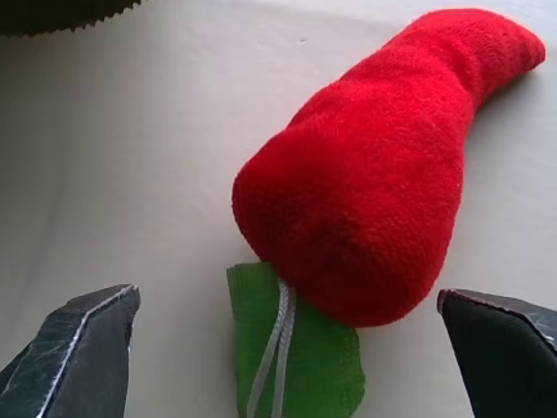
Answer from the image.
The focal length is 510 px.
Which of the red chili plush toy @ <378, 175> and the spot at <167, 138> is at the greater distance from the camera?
spot at <167, 138>
